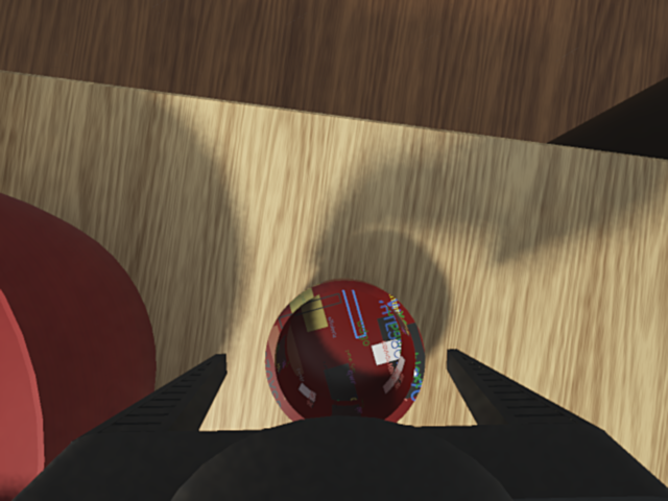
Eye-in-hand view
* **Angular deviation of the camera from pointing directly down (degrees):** 1
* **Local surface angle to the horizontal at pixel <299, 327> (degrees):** 0
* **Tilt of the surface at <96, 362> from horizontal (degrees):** 87
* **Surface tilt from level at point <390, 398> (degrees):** 89
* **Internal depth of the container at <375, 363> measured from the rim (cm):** 4.0
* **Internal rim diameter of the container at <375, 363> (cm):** 6.8
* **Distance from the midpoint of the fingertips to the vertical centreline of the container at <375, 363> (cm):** 0.8
